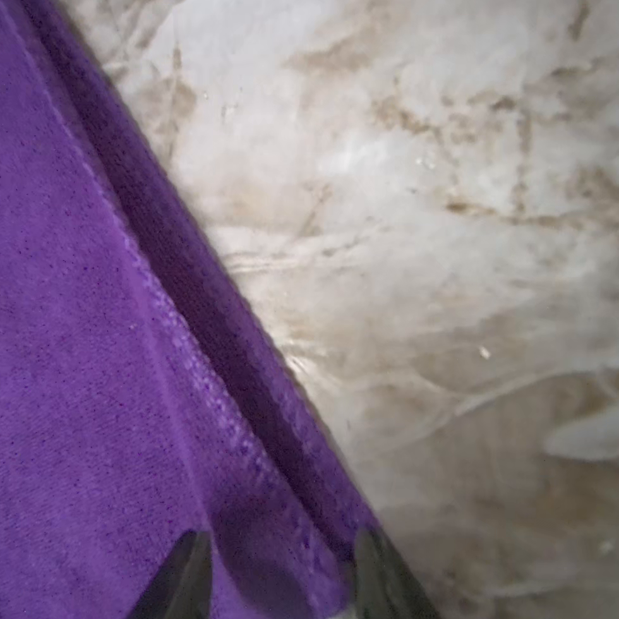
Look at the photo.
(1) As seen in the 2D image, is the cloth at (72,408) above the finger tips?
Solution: Yes.
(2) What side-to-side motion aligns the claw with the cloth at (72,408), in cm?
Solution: For the cloth at (72,408): 6.0 cm left.
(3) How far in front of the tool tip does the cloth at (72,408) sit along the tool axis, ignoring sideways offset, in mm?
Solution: Around 32 mm forward.
